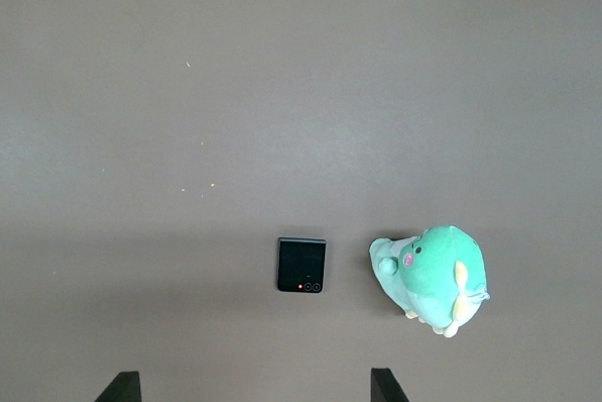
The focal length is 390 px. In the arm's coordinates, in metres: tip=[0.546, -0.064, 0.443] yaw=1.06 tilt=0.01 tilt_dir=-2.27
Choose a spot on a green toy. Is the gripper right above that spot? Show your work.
Green toy: at (433, 273)
Spot straight below the gripper: (274, 240)
Gap right in the image ≈ 0.181 m
Gap up in the image ≈ -0.017 m
Image right, in the arm's axes = (cos(yaw), sin(yaw)) = (cos(1.06), sin(1.06)) = (0.489, 0.872)
Image up, in the arm's axes = (-sin(yaw), cos(yaw)) = (-0.872, 0.489)
Move = gap right × image right + gap up × image up = 0.181 × (0.489, 0.872) + (-0.017) × (-0.872, 0.489) = (0.103, 0.150) m
Target = tip + move = (0.546, -0.064) + (0.103, 0.150) = (0.649, 0.086) m
Length of the move = √(0.103² + 0.150²) = 0.182 m
Lined up (within 0.02 m)? 0.182 ≥ 0.02, so no
